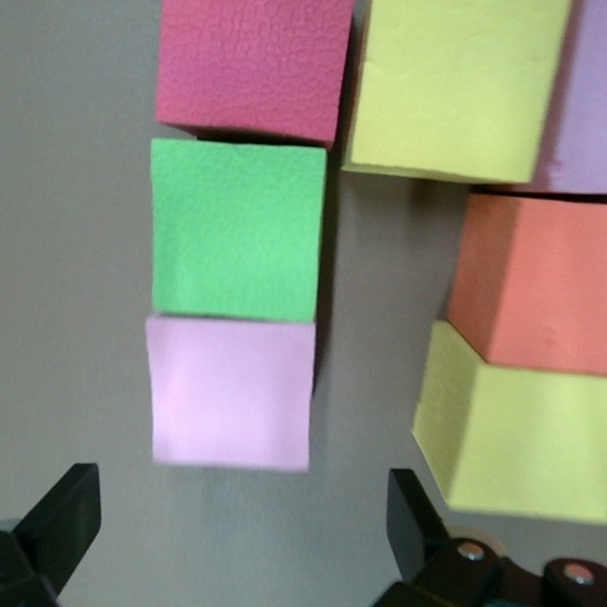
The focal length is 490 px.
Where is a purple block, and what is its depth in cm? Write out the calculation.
Position in the image: (230, 380)
Edges: (152, 389), (310, 398)
Size in the image = sqrt((310 - 152)**2 + (398 - 389)**2) = 158 px
Actual size ~ 5.9 cm
Depth = focal length * actual size / size in the image = 490 * 5.9 / 158 = 18.3 cm
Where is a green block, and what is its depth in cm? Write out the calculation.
Position in the image: (237, 208)
Edges: (228, 316), (239, 144)
Size in the image = sqrt((239 - 228)**2 + (316 - 144)**2) = 172 px
Actual size ~ 5.8 cm
Depth = focal length * actual size / size in the image = 490 * 5.8 / 172 = 16.5 cm
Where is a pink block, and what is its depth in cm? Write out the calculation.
Position in the image: (248, 66)
Edges: (159, 55), (342, 74)
Size in the image = sqrt((342 - 159)**2 + (74 - 55)**2) = 184 px
Actual size ~ 5.9 cm
Depth = focal length * actual size / size in the image = 490 * 5.9 / 184 = 15.7 cm
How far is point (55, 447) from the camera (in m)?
0.263
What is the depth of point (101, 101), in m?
0.217
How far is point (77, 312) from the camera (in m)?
0.243
